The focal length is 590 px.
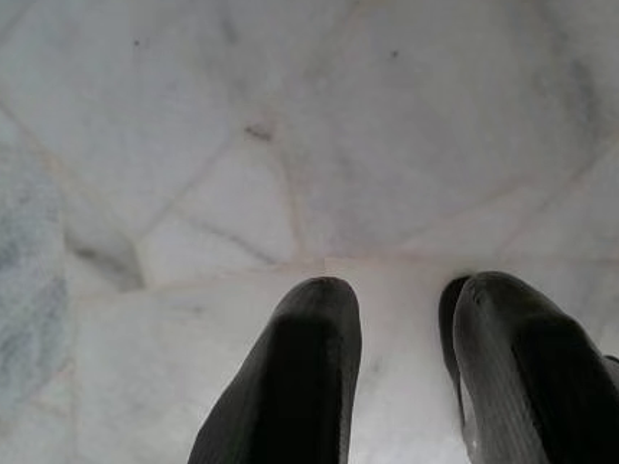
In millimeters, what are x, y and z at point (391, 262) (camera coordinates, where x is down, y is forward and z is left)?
(35, 659, -93)

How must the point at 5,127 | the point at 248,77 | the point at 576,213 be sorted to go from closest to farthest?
1. the point at 576,213
2. the point at 248,77
3. the point at 5,127

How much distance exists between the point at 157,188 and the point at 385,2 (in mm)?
345

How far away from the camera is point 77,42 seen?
2.515 ft

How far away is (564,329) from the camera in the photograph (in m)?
0.070

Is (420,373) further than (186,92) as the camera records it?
No

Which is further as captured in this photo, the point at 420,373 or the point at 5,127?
the point at 5,127

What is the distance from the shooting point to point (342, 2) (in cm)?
68.6

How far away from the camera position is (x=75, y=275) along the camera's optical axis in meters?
0.743

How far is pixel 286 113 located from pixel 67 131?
280 mm

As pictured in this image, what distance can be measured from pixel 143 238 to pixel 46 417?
25.4 cm

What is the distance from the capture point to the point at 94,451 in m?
0.727

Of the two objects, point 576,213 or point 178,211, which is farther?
point 178,211

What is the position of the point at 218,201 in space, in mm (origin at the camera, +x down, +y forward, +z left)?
(-36, 707, 106)

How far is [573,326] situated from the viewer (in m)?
0.071

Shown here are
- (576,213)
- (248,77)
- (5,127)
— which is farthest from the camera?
(5,127)

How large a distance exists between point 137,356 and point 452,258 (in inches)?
15.43

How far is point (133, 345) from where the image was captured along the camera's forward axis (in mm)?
722

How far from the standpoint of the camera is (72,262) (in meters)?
0.745

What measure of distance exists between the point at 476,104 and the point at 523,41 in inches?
3.43

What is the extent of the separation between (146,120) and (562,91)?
48.6 centimetres

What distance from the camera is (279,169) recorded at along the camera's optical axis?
0.693 m

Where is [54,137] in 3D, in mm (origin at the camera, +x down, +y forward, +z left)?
(-117, 762, 316)
